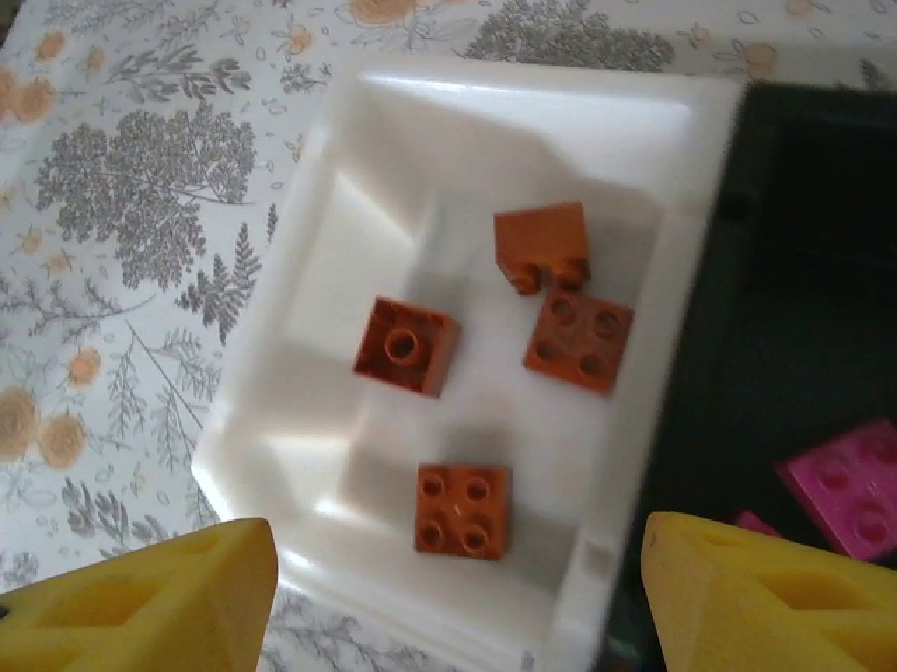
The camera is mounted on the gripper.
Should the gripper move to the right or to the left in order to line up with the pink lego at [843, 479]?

right

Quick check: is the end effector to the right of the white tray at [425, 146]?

Yes.

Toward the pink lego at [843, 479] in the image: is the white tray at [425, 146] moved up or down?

down

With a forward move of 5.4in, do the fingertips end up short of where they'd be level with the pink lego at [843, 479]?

No.

